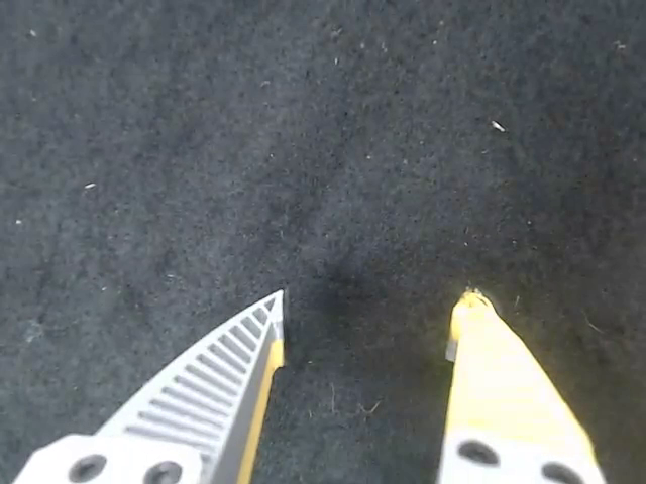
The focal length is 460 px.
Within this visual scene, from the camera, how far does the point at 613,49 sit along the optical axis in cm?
13.1

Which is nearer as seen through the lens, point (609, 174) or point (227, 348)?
point (227, 348)

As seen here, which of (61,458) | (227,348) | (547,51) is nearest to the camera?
(61,458)

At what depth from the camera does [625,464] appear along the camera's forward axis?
0.14 meters

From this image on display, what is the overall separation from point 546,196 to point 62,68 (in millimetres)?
146

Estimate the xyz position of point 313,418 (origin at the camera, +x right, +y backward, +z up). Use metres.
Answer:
(0.000, -0.143, -0.057)

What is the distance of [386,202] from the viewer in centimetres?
13.6

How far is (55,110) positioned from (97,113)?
0.01 meters

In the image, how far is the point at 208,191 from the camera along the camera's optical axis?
0.447 ft

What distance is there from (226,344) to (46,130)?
8.6cm

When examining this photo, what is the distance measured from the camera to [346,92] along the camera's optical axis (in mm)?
133

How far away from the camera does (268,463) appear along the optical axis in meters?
0.14

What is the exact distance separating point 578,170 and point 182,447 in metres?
0.13

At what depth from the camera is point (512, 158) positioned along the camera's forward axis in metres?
0.14

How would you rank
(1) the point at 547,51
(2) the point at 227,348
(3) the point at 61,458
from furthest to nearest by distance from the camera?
(1) the point at 547,51
(2) the point at 227,348
(3) the point at 61,458

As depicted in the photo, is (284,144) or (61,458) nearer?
(61,458)

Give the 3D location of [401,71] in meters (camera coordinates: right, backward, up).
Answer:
(0.026, -0.132, 0.047)

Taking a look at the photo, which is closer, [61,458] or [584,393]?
[61,458]

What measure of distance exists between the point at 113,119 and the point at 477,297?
0.389 ft

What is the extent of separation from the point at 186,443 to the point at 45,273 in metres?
0.09

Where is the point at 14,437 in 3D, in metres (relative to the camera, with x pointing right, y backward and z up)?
(-0.094, -0.145, -0.064)

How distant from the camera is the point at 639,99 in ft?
0.43

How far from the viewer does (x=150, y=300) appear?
14.0 cm
